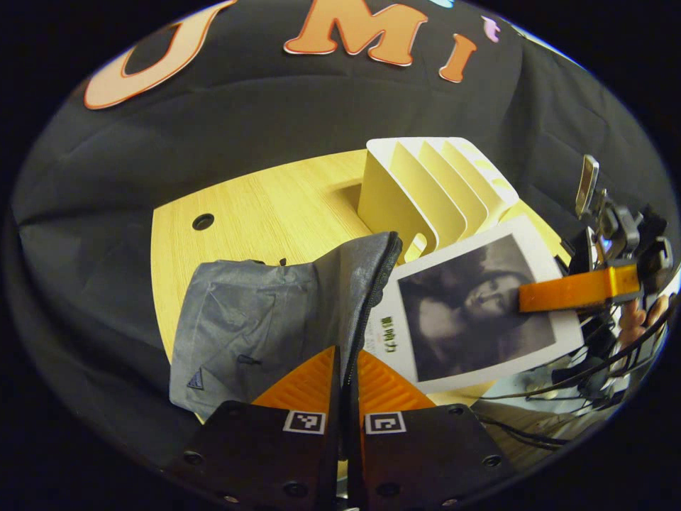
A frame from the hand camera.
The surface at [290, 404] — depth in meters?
0.074

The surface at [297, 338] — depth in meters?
0.297

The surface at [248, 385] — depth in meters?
0.242

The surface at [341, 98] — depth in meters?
0.462

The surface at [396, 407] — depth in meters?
0.074

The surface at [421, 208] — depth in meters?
0.433

